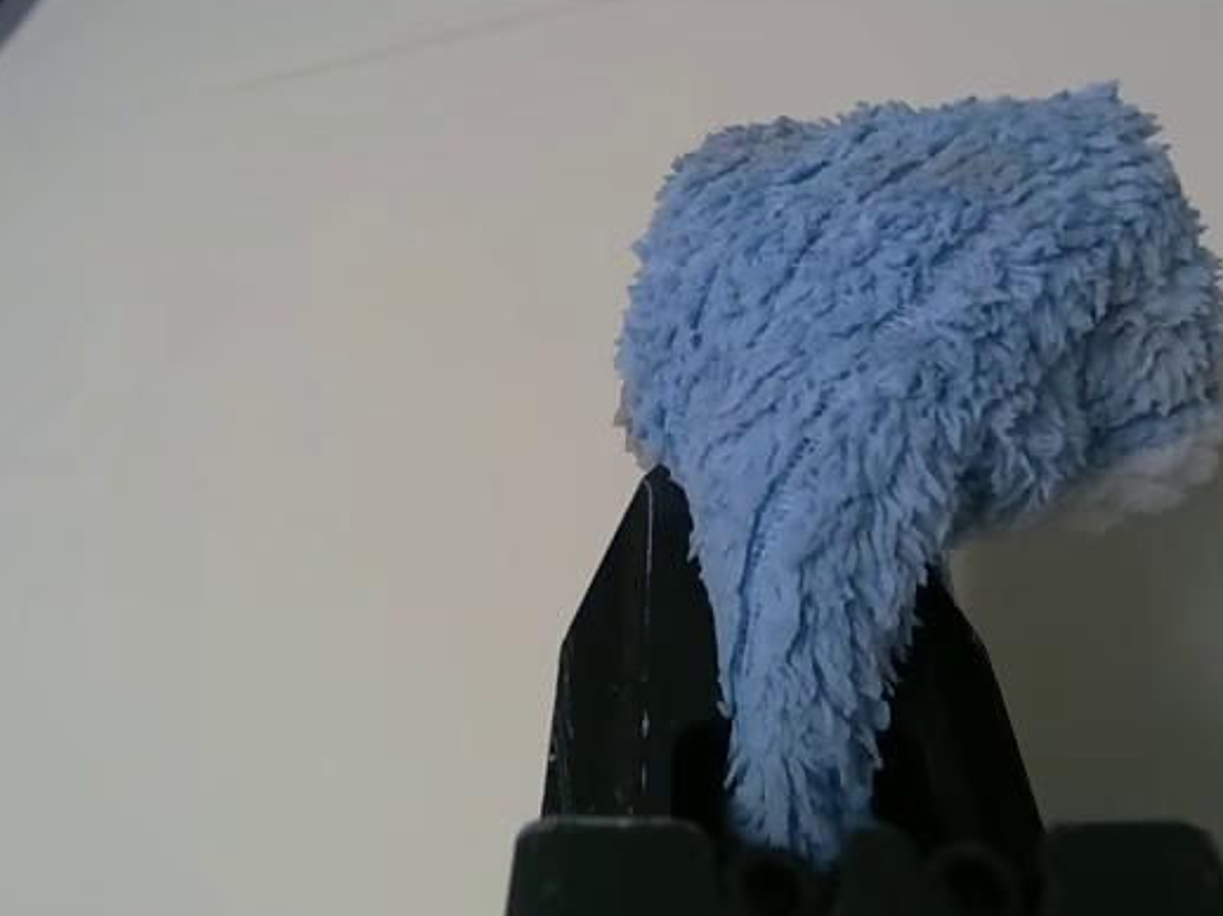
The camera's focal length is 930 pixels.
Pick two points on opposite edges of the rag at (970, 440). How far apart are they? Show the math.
Physical span ≈ 5.6 cm
Edge pixels: (693, 518), (1220, 370)
Span in pixels = sqrt((1220 - 693)^2 + (518 - 370)^2) = 547 px
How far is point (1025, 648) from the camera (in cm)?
17.2
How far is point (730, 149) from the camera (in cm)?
10.7
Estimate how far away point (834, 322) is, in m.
0.086
